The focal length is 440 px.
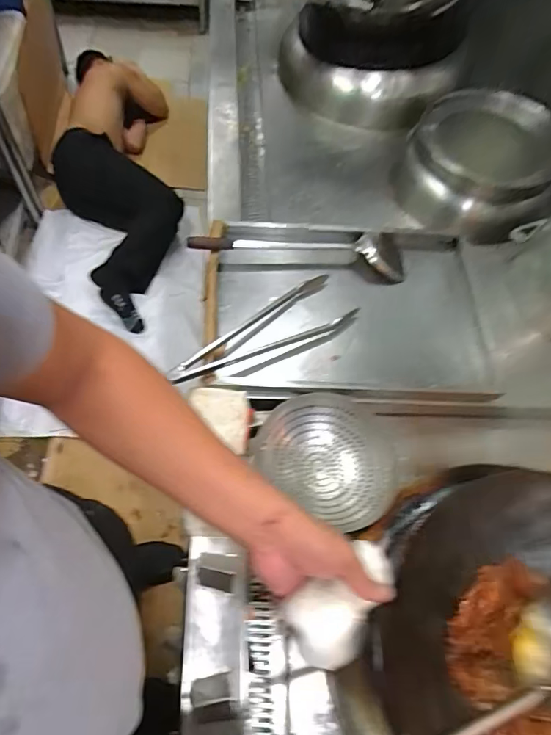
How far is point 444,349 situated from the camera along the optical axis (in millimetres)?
929

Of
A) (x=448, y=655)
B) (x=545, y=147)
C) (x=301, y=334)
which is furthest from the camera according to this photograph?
(x=545, y=147)

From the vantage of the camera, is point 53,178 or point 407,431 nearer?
point 407,431

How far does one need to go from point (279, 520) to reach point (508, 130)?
3.923 ft

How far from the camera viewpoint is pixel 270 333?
85.3 centimetres

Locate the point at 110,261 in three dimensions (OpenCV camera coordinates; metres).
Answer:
(-0.672, -0.419, 1.749)

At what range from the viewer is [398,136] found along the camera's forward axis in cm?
126.5

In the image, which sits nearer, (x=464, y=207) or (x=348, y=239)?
(x=348, y=239)

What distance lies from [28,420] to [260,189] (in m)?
1.01

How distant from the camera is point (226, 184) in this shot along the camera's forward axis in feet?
3.56

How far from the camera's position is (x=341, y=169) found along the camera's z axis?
1.26 metres

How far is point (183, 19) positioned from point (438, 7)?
1.70 m

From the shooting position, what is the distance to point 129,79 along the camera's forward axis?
1952 millimetres

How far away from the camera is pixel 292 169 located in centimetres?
122.2

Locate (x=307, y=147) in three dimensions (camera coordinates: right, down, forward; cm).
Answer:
(8.0, -60.6, 129.3)

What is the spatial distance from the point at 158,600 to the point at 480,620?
0.97m

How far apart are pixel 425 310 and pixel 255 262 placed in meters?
0.36

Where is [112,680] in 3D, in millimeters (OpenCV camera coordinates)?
(-124, 239, 313)

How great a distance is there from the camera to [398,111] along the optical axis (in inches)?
52.29

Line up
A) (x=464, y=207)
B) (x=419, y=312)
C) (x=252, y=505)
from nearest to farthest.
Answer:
1. (x=252, y=505)
2. (x=419, y=312)
3. (x=464, y=207)

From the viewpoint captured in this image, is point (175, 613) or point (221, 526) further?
point (175, 613)

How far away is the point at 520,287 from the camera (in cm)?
99.2

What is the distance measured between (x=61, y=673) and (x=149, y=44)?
273.7 centimetres
